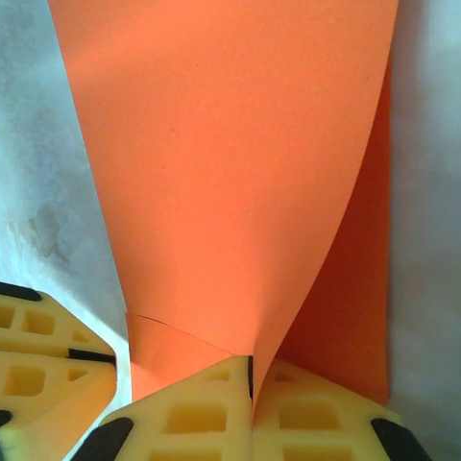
Operator: For the tool to point directly at the orange paper at (232, 173), does it move up or down in the camera picture?
a) up
b) down
Robot: a)
Operator: Along the approach direction, how far is the orange paper at (232, 173) past the fingertips?
a) 0.4 centimetres
b) 0.9 centimetres
c) 4.4 centimetres
d) 2.0 centimetres
Robot: d)
